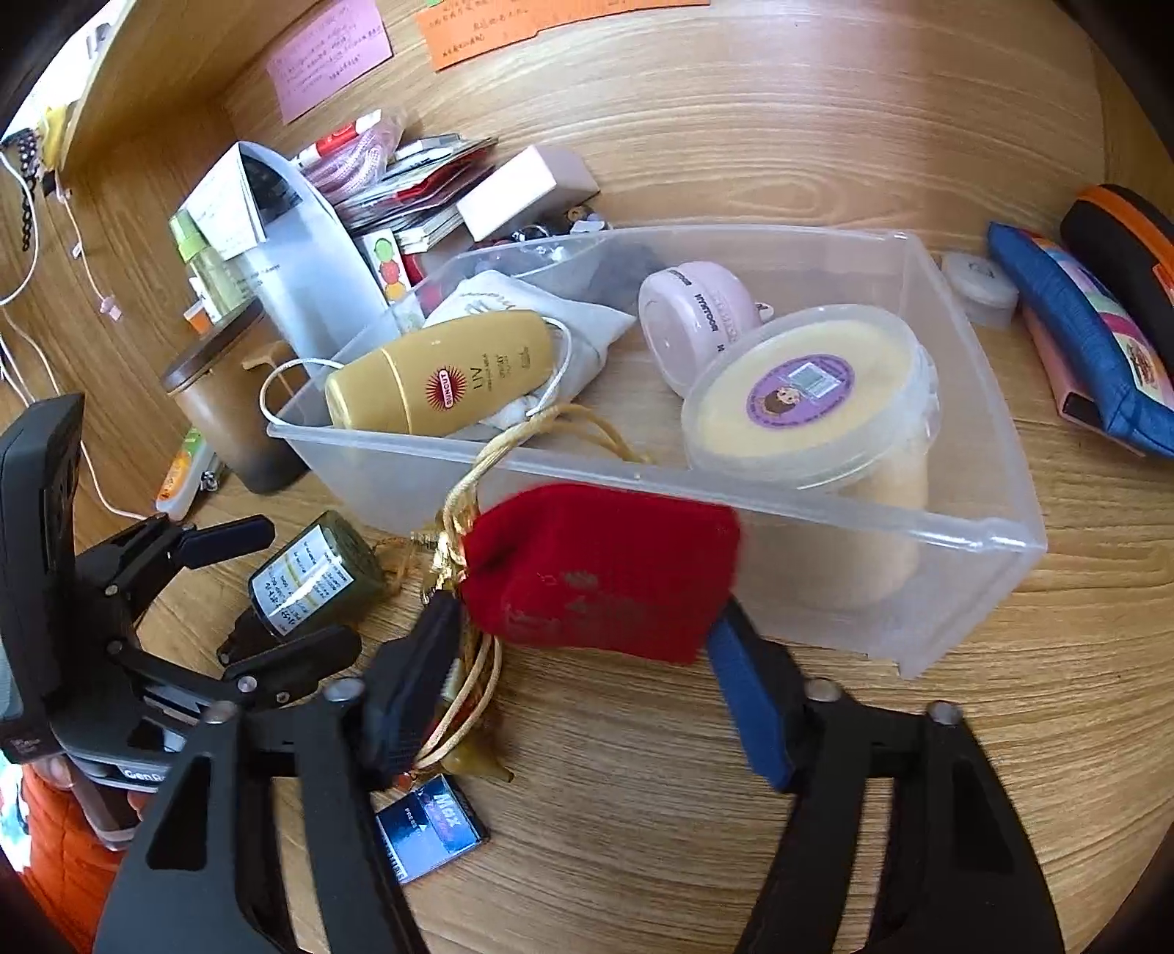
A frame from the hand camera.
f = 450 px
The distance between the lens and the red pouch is 9 centimeters.
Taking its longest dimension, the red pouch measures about 6 centimeters.
